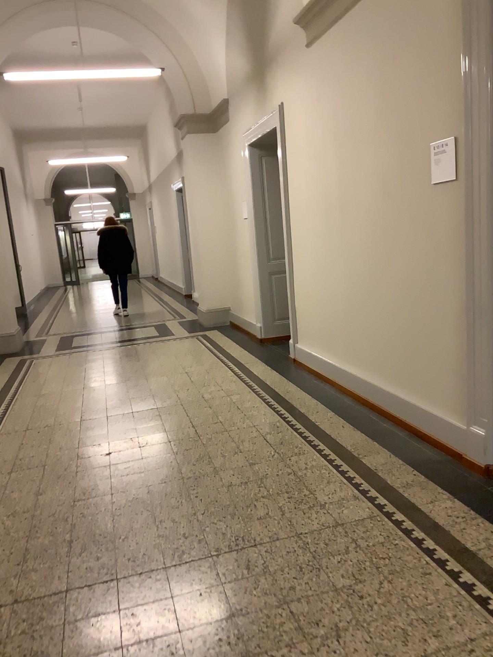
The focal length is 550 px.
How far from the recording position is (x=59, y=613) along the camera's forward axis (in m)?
2.06

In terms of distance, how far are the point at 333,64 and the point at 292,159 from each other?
3.44 ft

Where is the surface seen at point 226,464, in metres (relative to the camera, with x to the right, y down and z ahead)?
(-0.12, 0.86, 3.26)

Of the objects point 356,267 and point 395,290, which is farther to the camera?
point 356,267

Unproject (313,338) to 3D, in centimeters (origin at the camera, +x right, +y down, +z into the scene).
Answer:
(62, 16, 497)

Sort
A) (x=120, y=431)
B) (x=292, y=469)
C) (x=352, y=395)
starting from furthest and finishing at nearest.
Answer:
(x=352, y=395) → (x=120, y=431) → (x=292, y=469)

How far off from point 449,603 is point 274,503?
1004 millimetres

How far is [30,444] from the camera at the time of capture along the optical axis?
388 centimetres

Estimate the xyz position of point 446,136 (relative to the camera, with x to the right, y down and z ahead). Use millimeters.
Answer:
(1041, -958, 2826)

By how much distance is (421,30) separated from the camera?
9.77ft

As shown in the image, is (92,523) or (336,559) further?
(92,523)

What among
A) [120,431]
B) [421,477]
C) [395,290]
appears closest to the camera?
[421,477]

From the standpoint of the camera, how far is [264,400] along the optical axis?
4.38 m

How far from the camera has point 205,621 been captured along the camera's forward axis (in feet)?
6.43

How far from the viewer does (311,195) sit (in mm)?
4668

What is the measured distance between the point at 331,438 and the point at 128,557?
1.55 meters

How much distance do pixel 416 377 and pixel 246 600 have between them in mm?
1883

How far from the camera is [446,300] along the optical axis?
3.01m

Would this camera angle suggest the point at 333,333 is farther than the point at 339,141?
Yes

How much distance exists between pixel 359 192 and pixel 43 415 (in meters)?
3.06

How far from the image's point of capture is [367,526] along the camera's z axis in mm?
2471

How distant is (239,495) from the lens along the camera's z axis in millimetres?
2869

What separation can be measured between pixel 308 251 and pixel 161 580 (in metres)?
3.20
